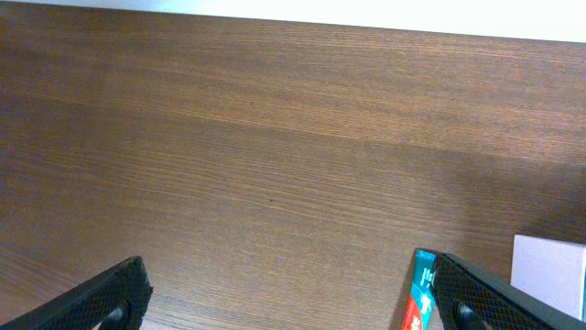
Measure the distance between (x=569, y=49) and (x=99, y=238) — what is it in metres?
0.635

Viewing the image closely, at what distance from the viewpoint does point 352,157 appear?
366mm

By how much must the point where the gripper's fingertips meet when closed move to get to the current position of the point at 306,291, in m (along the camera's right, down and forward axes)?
(0.016, 0.116, 0.258)

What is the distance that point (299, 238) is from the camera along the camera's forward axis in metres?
0.362

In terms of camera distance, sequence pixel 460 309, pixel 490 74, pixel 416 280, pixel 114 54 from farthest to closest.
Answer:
1. pixel 114 54
2. pixel 490 74
3. pixel 416 280
4. pixel 460 309

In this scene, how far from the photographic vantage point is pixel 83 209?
400 millimetres

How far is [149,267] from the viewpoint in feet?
1.243

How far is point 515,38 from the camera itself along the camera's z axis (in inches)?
14.23

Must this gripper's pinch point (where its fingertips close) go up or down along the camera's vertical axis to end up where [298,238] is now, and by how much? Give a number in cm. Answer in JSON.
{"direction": "down", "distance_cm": 5.5}

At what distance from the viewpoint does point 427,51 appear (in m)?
0.370

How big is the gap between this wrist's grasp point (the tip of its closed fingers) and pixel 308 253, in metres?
0.273

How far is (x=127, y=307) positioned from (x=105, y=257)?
37.3cm

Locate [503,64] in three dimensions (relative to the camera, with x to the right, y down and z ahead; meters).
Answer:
(0.254, -0.123, 0.357)

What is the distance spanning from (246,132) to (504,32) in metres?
0.345

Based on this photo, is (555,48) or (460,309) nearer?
(460,309)

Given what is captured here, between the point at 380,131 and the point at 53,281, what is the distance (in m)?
0.471

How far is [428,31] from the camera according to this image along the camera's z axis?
14.72 inches

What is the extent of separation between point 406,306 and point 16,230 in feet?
1.713

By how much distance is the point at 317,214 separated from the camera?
363mm

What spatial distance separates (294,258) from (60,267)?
0.315 meters

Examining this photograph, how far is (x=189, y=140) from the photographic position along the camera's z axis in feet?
1.293

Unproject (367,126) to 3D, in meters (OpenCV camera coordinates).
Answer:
(0.091, -0.048, 0.369)

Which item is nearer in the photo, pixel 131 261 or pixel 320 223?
pixel 131 261

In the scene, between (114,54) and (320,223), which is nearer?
(320,223)

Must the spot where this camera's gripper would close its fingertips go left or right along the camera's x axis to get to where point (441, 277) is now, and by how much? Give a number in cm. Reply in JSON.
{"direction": "right", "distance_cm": 4.6}

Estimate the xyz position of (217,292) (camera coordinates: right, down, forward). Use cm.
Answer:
(-9.4, 15.6, 36.5)

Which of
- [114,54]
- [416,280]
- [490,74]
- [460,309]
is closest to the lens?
[460,309]
